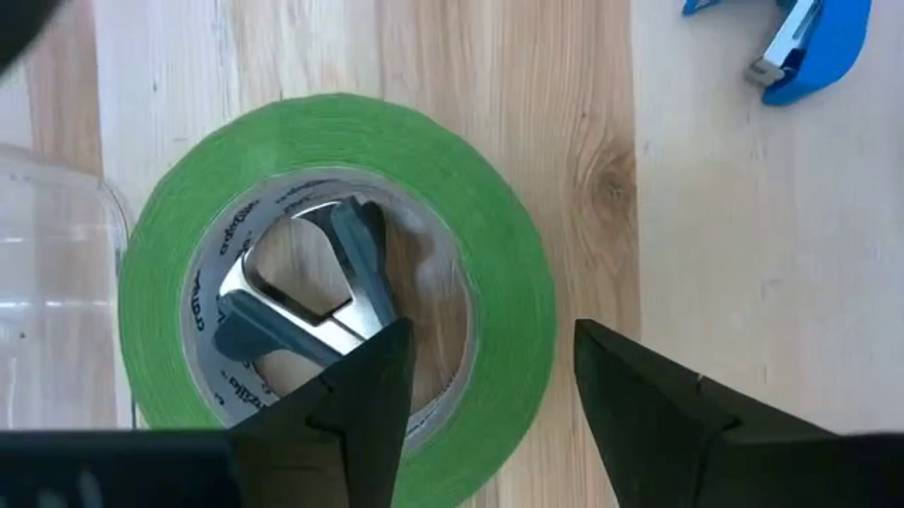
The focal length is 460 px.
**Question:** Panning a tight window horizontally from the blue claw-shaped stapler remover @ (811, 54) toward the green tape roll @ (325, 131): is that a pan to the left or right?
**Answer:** Left

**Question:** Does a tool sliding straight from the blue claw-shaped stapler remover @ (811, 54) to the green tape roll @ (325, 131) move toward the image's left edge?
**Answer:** Yes

